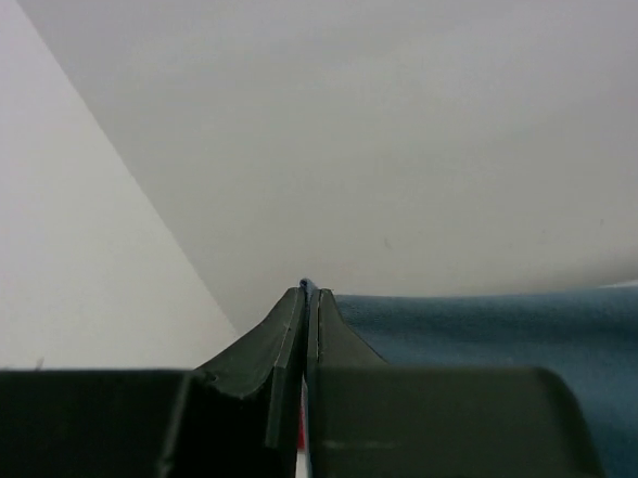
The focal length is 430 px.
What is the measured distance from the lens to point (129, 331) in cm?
60.4

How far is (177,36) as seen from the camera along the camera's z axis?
573 mm

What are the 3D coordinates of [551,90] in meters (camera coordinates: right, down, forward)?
(0.339, -0.217, 0.613)

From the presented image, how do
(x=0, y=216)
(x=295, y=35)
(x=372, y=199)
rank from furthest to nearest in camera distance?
(x=372, y=199) > (x=295, y=35) > (x=0, y=216)

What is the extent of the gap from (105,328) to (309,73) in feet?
1.465

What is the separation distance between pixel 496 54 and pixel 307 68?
0.860ft

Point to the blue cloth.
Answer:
(518,332)

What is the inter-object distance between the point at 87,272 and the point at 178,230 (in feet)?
0.734

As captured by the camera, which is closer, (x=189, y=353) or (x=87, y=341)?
(x=87, y=341)

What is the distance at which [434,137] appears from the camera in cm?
65.8

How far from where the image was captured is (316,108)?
2.074 ft

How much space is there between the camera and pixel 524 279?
836mm

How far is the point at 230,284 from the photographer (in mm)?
847

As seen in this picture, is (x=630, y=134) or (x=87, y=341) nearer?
(x=87, y=341)

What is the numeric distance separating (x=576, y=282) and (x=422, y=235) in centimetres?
35.1

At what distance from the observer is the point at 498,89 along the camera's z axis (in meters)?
0.614

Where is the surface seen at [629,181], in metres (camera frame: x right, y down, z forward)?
(0.526, -0.097, 0.704)

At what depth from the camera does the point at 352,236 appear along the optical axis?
0.776m
